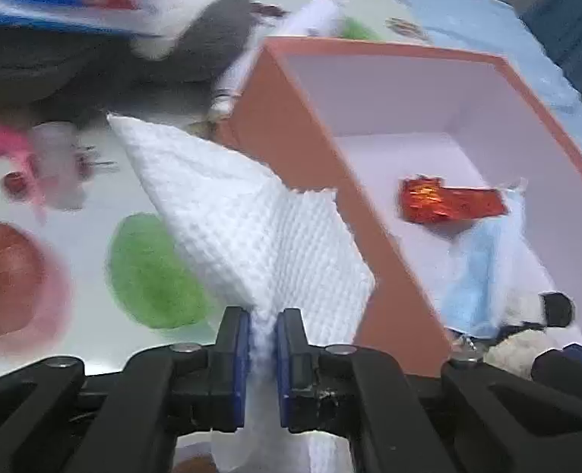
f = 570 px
**Which is the closer of the two, the white cloth at <265, 230> or the spot at <308, 56>?**
white cloth at <265, 230>

**nearer the camera? the spot at <123, 32> or the spot at <415, 236>**
spot at <123, 32>

**Depth reading at the spot at <365, 227> (centimeters)?**
33.6

**Which one's nearer, the spot at <275, 109> or the spot at <437, 360>?**
spot at <437, 360>

**Can you tell how far the spot at <197, 46> is from the camera (centimeters)?**
43.2

**What is the distance between the spot at <308, 56> and the white cloth at <265, 230>, measured point to point (centimeters)?**
29.5

